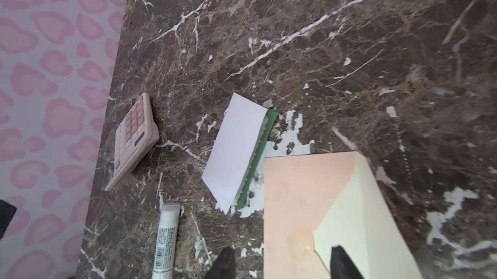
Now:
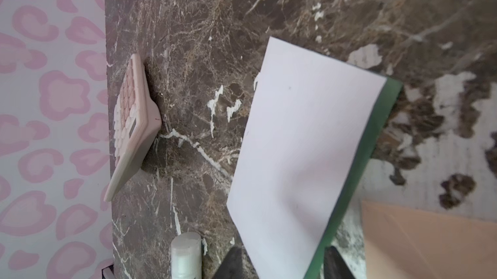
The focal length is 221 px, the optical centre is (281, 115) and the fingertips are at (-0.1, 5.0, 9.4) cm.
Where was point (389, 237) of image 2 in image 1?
[272, 169]
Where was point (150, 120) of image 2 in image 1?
[153, 134]
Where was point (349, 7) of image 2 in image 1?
[264, 85]
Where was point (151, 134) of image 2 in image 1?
[152, 143]
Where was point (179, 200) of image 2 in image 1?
[165, 186]
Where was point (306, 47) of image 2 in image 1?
[248, 98]
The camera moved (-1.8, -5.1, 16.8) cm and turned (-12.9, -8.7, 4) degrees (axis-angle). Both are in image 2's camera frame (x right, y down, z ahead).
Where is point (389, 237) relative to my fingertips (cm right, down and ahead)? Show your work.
In image 1: (272, 169)
Lens distortion: small
Without the rotation = (272, 169) rotated by (12.9, 8.7, -4) degrees = (308, 118)
Shift in y = 118 - 237 = -119 px
Pixels from centre = 118 - 115 = 3 px
Depth = (focal length × move down - pixels from centre × move ahead) / shift = (221 × (-5.1) - 3 × 16.8) / (-119) = (-1127.1 - 50.4) / (-119) = -1177.5 / (-119) = 9.9 cm
Right of the camera ≈ 4.9 cm
Down from the camera ≈ 5.2 cm
From the fingertips = (right, down, depth) - fingertips = (4.9, 5.2, 9.9) - (-0.1, 5.0, 9.4) = (5.0, 0.2, 0.5) cm
Between the fingers? maybe
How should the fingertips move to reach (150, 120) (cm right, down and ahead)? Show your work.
In image 1: (153, 134)
Lens distortion: small
Without the rotation = (153, 134) rotated by (12.9, 8.7, -4) degrees = (194, 92)
Shift in x = 194 - 150 = 44 px
Pixels from centre = 194 - 281 = -87 px
Depth = (focal length × move right - pixels from centre × move ahead) / shift = (221 × (-1.8) - (-87) × 16.8) / 44 = (-397.8 - (-1461.6)) / 44 = 1063.8 / 44 = 24.2 cm
Right of the camera = (x - centre x) × depth / focal length = (150 - 281) × 24.2 / 221 = -14.3 cm
Down from the camera = (y - centre y) × depth / focal length = (120 - 115) × 24.2 / 221 = 0.5 cm
From the fingertips = (right, down, depth) - fingertips = (-14.3, 0.5, 24.2) - (-0.1, 5.0, 9.4) = (-14.2, -4.5, 14.8) cm
Between the fingers? no
